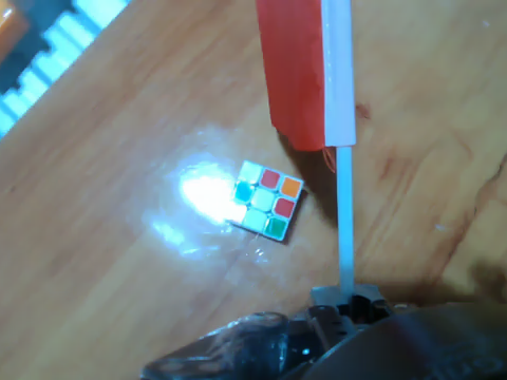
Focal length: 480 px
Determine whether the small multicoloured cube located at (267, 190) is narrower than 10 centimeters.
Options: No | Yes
Yes
